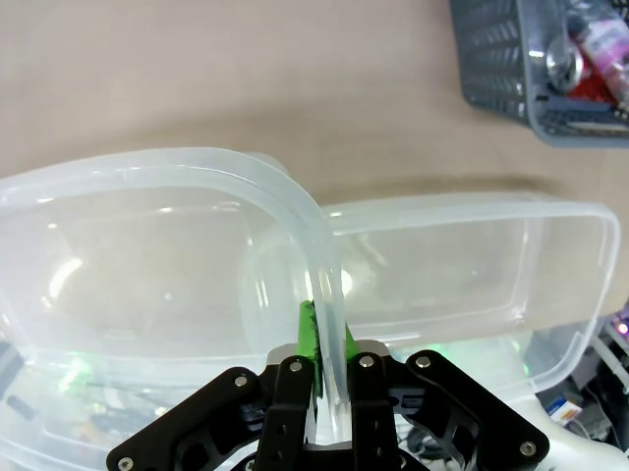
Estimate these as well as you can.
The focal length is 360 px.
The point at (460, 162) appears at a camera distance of 30 centimeters.
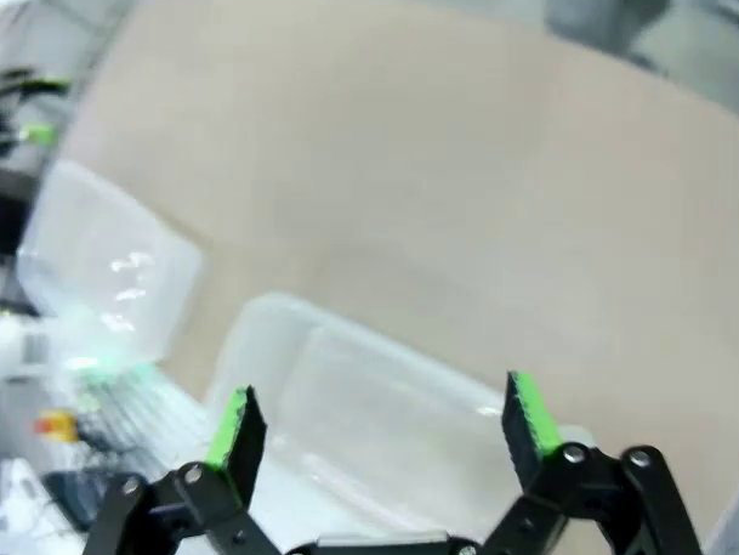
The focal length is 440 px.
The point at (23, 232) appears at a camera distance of 140 centimeters.
